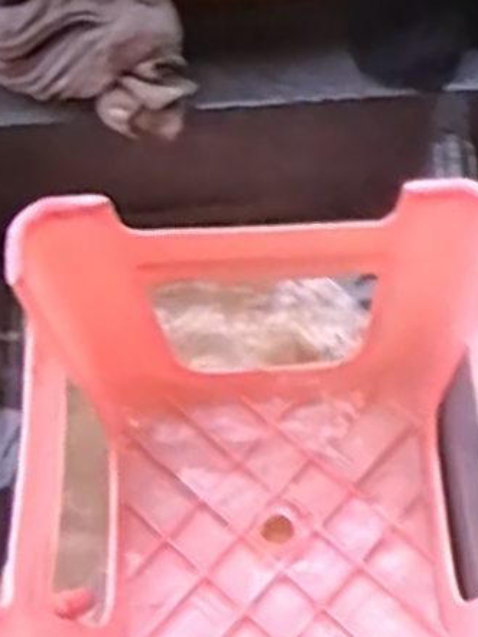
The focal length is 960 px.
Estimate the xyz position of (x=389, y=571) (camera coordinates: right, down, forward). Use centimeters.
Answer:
(11.3, 19.0, 71.7)

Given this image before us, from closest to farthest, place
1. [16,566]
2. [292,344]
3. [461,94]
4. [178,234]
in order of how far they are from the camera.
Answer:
[16,566] → [178,234] → [461,94] → [292,344]

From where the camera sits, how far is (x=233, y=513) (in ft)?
2.424

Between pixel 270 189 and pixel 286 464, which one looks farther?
pixel 270 189

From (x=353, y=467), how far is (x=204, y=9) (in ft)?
1.194

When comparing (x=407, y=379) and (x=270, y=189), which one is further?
(x=270, y=189)

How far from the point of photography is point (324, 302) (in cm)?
79.0

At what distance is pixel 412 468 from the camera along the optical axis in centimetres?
74.7

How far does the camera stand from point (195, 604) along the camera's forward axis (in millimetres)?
720

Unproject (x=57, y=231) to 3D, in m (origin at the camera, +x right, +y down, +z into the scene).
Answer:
(-0.108, -0.052, 0.584)

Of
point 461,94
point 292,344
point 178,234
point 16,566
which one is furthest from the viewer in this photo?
point 292,344

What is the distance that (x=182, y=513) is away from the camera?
740 mm

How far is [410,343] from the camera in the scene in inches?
29.22

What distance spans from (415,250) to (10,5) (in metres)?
0.316

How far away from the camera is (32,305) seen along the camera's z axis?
0.583 m

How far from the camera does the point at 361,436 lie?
0.753 meters

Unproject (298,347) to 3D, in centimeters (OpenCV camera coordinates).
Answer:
(4.9, 2.4, 79.4)

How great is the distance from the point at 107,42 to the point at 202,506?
13.60 inches

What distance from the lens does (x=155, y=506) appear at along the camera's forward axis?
2.438 feet

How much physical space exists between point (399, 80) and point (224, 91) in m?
0.130

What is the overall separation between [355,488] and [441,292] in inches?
6.74

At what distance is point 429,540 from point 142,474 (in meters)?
0.225
